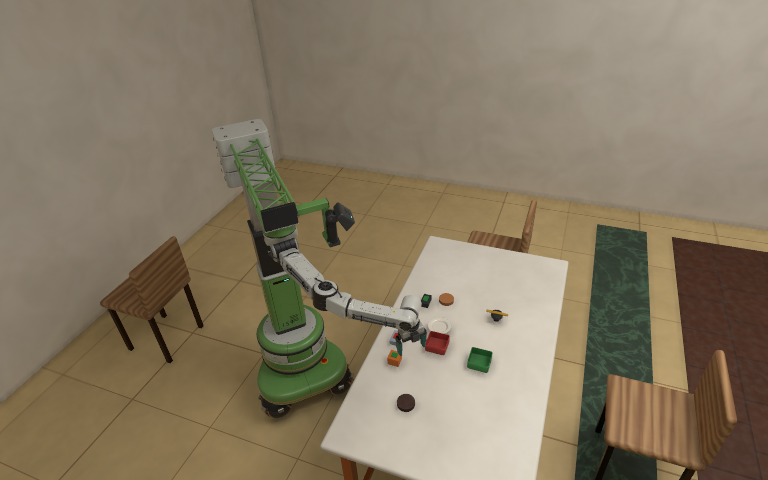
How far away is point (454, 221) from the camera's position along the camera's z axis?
4.657 m

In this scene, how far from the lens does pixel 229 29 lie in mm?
4635

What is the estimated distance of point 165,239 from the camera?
171.53 inches

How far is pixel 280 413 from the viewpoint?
2978 millimetres

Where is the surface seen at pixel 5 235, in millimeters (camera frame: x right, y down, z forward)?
(-2307, -27, 3084)

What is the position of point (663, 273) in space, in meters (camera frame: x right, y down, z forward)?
(2.185, 0.262, 3.955)

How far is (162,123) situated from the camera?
409.0cm

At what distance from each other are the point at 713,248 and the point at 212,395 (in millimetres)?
4018

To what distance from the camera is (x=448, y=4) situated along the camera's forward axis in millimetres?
4221

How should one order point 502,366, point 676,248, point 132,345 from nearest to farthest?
point 502,366 → point 132,345 → point 676,248

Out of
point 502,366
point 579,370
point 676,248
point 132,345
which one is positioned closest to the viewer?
point 502,366

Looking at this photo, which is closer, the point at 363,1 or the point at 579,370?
the point at 579,370

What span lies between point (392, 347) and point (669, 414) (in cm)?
136.7

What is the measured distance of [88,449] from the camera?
9.693 feet

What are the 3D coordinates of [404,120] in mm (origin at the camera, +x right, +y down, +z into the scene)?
(202, -1178, 4988)

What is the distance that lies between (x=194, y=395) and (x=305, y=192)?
249.7 cm

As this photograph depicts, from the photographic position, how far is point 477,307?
2676mm

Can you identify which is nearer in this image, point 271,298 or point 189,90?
point 271,298

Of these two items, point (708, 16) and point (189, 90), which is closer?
point (708, 16)

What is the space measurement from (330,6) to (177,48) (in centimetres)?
140.9

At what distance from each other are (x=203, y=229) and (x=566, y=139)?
11.221ft

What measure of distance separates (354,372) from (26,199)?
2.336m

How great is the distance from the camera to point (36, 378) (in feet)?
11.147
